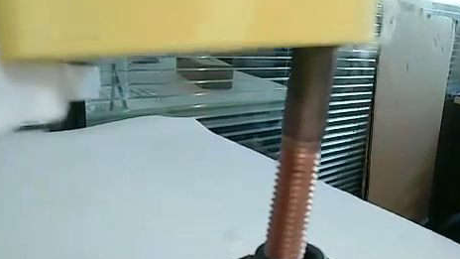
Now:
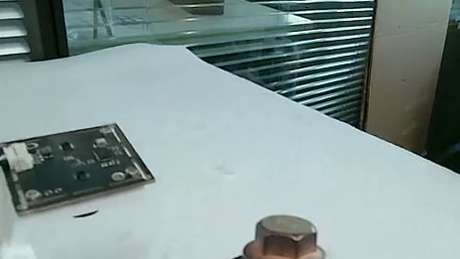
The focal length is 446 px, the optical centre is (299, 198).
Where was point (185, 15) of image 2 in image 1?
[196, 90]
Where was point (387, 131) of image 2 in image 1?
[387, 200]
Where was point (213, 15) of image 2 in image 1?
[222, 89]
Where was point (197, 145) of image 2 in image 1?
[203, 212]
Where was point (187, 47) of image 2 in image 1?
[197, 118]
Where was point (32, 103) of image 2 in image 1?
[46, 171]
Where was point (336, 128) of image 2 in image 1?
[336, 196]
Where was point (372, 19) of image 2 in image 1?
[372, 94]
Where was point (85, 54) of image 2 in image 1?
[100, 124]
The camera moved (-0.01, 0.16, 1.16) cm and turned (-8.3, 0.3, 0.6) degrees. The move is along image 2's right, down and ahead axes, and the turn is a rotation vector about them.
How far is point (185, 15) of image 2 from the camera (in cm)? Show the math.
In image 1: (196, 90)
Lens distortion: small
Without the rotation = (196, 90) rotated by (8.3, -0.3, -0.6) degrees = (187, 20)
Parallax in y = 20 - 15 = 5 px, too small to triangulate
Estimated depth ≈ 78.6 cm
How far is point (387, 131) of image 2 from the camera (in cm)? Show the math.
In image 1: (387, 200)
Lens distortion: small
Without the rotation = (387, 200) rotated by (8.3, -0.3, -0.6) degrees = (385, 134)
Parallax in y = 134 - 131 = 3 px, too small to triangulate
Estimated depth ≈ 124.2 cm
